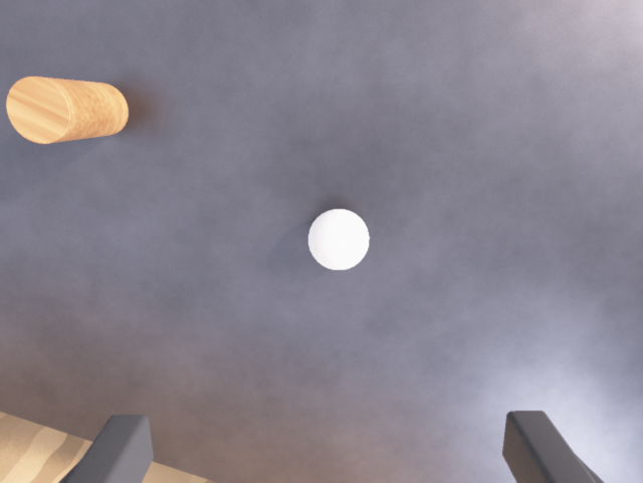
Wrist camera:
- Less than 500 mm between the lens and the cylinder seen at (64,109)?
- Yes
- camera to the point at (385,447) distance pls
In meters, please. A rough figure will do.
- 0.38 m
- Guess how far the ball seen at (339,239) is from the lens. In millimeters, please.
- 288 mm
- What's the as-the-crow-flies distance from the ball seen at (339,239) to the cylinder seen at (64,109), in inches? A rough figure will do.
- 6 in
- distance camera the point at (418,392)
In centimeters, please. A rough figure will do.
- 36 cm
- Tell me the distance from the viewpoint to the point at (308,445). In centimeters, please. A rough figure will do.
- 38 cm
